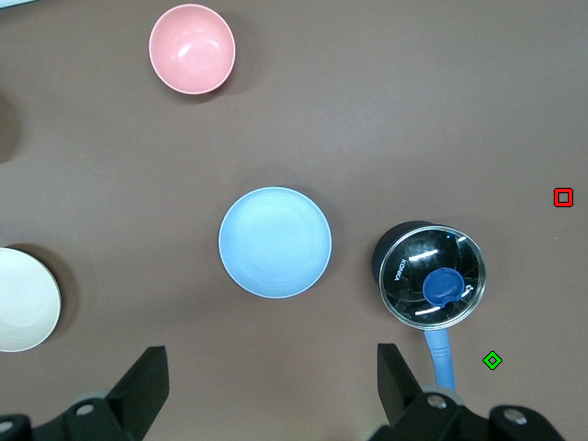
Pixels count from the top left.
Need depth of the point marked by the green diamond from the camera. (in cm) about 66.8cm
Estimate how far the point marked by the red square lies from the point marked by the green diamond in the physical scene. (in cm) about 32.6cm
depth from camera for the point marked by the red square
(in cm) about 62.1cm
